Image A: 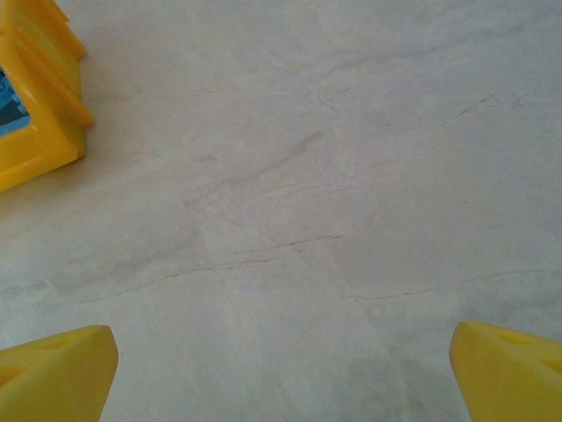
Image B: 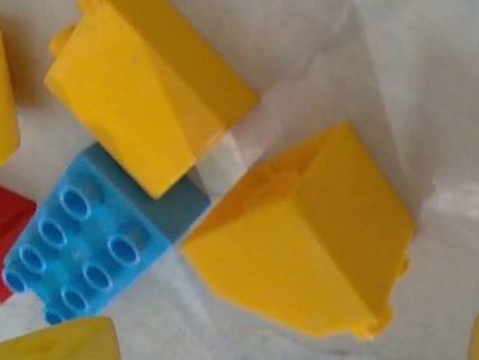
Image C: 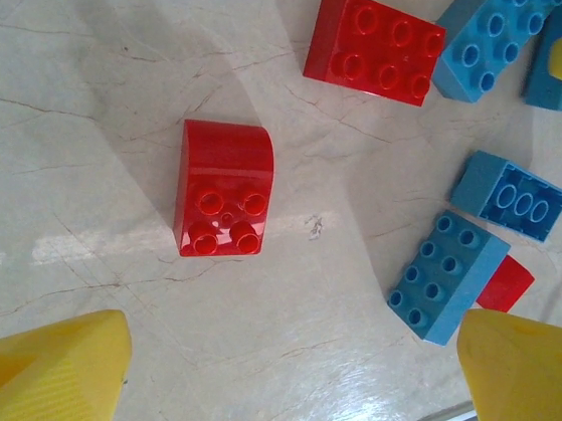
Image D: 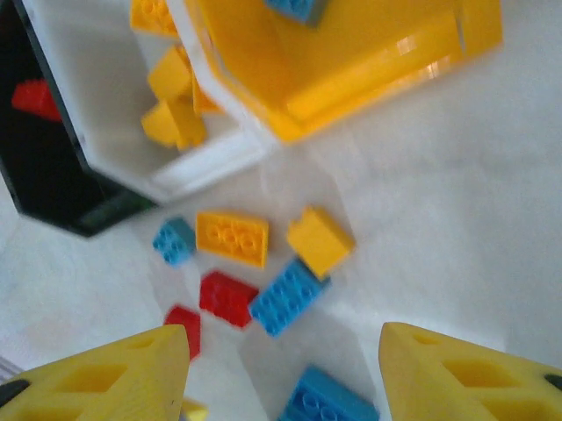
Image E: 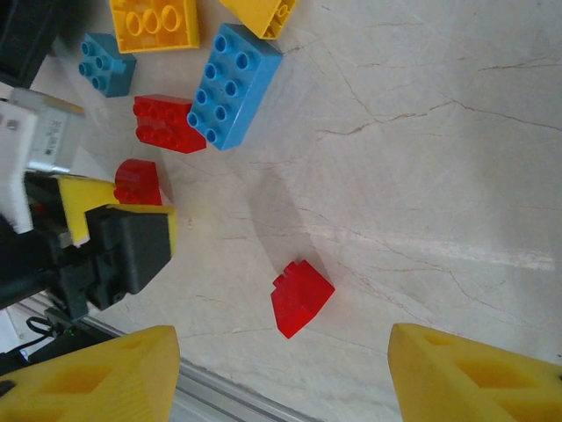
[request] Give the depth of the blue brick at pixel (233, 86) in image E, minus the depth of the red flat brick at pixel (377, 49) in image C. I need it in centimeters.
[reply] 4.2 centimetres
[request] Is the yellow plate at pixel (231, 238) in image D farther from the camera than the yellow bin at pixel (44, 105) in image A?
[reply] Yes
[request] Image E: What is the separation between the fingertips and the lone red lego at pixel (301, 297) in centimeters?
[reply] ~11.7 centimetres
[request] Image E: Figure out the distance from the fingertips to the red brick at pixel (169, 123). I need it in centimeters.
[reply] ~17.5 centimetres
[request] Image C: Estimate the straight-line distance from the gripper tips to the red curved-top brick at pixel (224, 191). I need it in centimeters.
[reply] ~6.2 centimetres
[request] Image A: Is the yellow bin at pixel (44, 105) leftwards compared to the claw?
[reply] Yes
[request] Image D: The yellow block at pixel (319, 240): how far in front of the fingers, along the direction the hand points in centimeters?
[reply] ~13.4 centimetres
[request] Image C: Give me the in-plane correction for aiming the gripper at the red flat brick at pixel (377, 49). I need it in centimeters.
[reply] Right by 3.2 centimetres / up by 5.2 centimetres
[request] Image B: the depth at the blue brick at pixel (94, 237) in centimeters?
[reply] ~14.0 centimetres
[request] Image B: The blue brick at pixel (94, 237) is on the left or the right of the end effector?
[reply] Left
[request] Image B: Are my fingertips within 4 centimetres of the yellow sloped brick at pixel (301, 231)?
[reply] Yes
